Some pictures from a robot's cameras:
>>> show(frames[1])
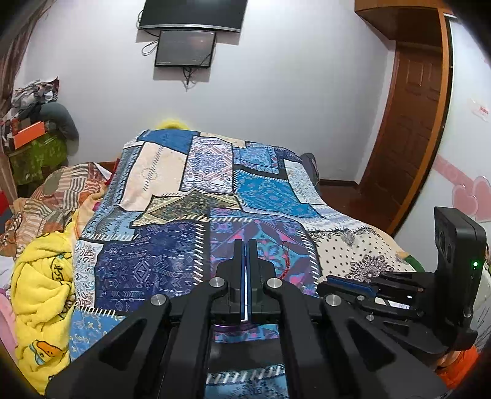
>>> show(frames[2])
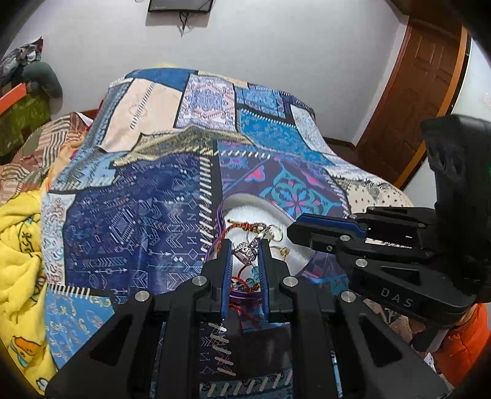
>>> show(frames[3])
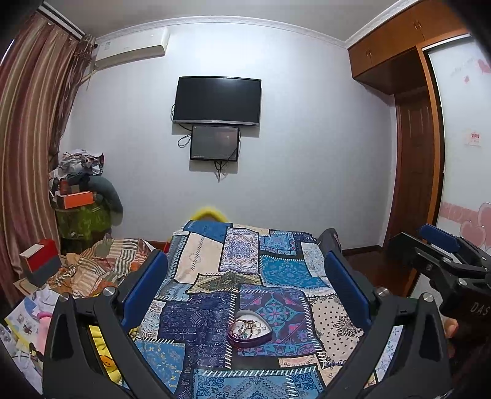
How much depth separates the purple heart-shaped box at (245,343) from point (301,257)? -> 0.558 m
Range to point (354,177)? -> 1.774 m
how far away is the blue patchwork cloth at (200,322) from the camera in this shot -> 0.374 m
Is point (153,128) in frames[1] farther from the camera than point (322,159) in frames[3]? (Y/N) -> N
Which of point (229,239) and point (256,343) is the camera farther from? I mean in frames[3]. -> point (229,239)
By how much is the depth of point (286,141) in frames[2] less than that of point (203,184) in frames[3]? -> 1.092 m
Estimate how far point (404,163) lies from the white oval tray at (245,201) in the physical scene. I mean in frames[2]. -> 1.983 m
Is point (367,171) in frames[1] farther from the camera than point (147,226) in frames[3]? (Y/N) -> Y
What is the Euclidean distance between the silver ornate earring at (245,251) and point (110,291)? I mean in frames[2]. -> 0.141 m
